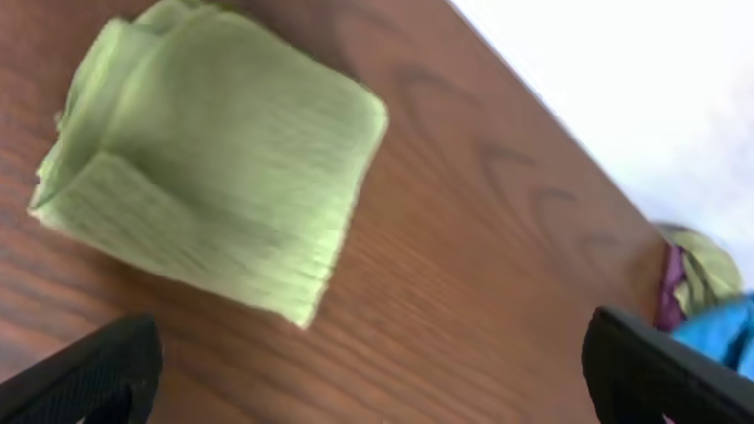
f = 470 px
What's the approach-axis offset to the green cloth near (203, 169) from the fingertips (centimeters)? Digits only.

11.3

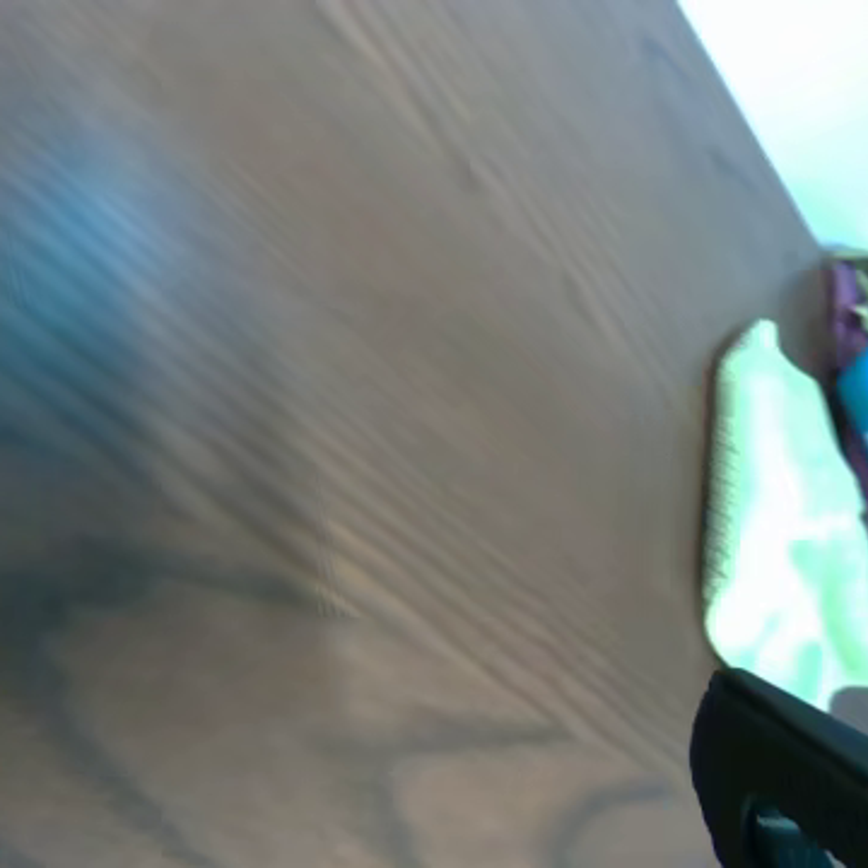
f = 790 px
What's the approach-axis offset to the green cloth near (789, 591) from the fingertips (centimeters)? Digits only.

29.1

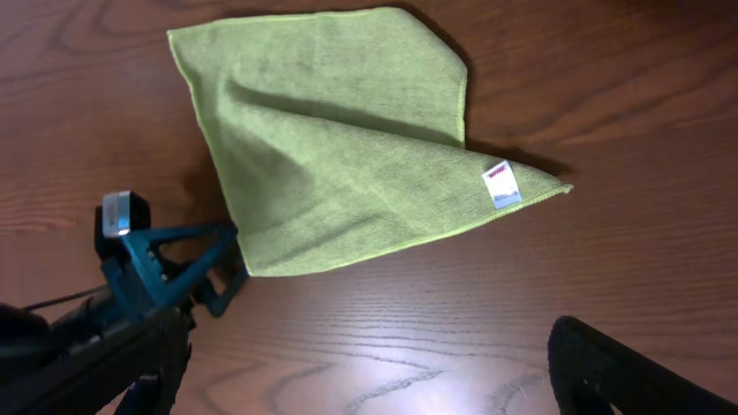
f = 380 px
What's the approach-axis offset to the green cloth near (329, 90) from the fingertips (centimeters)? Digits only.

30.3

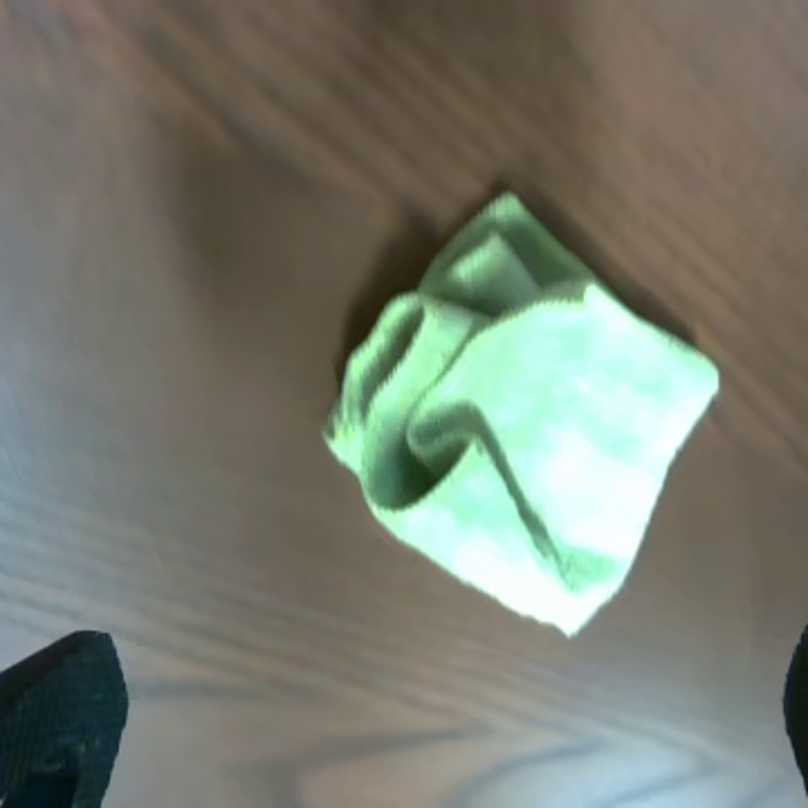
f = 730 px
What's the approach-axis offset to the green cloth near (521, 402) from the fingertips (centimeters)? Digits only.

16.3

